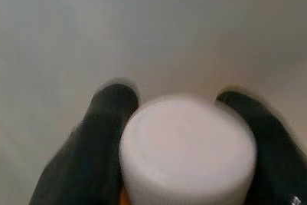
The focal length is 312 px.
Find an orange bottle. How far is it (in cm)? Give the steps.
Position in the image: (184, 175)
Edges: (123, 180), (251, 182)
Span in pixels = sqrt((251 - 123)^2 + (182 - 180)^2) = 128 px
Physical span: about 2.5 cm
Distance from the camera = focal length * physical span / span in pixels = 312 * 2.5 / 128 = 6.1 cm
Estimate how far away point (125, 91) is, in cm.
8.5
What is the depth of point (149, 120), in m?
0.068
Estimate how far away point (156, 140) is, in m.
0.064
